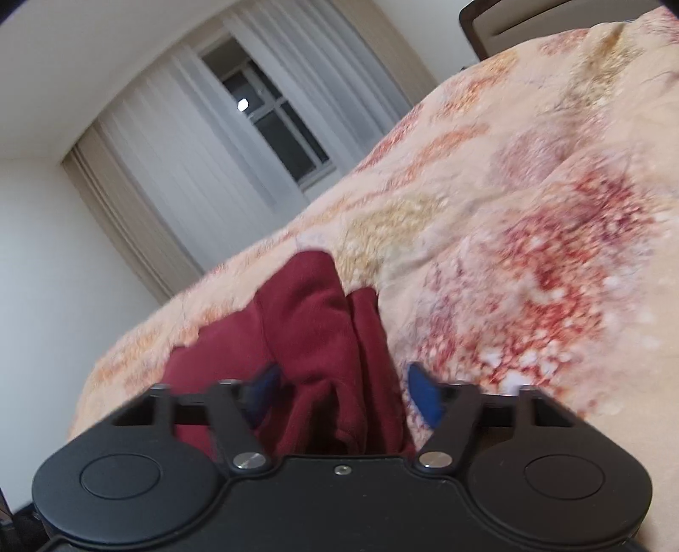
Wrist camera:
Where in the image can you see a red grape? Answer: The camera can't see the red grape from here.
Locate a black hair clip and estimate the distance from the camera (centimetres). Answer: I don't see any black hair clip in this image.
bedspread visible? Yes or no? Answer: yes
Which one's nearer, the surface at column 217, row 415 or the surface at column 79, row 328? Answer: The surface at column 217, row 415 is nearer the lens.
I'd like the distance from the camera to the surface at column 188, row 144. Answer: It's roughly 228.5 cm from the lens.
